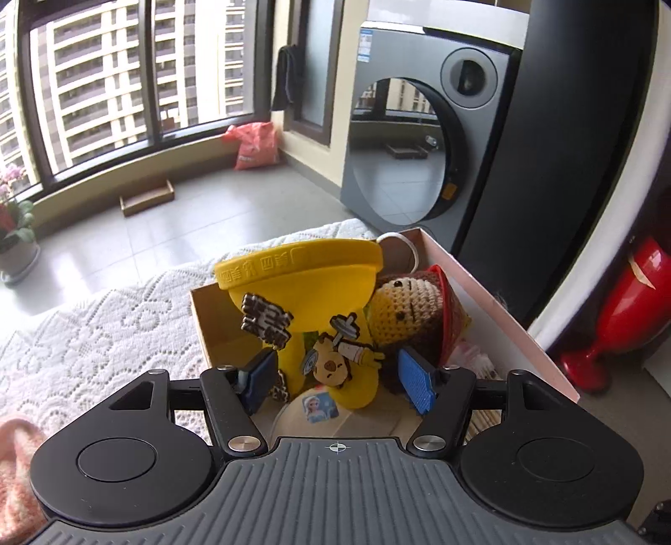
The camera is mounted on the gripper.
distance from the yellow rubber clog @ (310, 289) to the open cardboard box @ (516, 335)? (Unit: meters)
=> 0.155
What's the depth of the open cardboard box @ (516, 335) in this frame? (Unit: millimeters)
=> 198
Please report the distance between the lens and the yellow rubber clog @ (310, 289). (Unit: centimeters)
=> 14.8
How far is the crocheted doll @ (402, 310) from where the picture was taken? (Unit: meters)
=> 0.189
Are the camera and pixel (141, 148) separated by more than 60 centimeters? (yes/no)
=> yes
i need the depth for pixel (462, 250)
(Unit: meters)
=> 1.033
